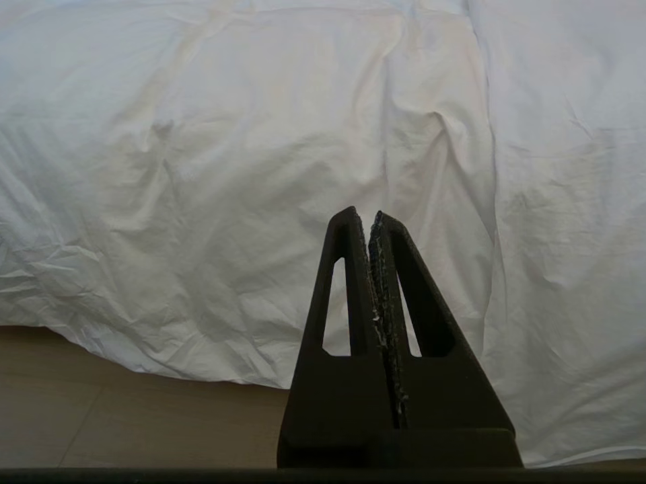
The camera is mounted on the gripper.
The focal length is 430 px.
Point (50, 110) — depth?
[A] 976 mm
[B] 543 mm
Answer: B
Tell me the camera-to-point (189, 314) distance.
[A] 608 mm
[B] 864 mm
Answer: A
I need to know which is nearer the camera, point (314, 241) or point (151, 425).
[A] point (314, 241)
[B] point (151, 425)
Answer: A
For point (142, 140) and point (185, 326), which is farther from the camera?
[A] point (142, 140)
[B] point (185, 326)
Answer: B
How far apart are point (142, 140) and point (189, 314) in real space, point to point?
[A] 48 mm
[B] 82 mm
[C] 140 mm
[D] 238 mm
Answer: D
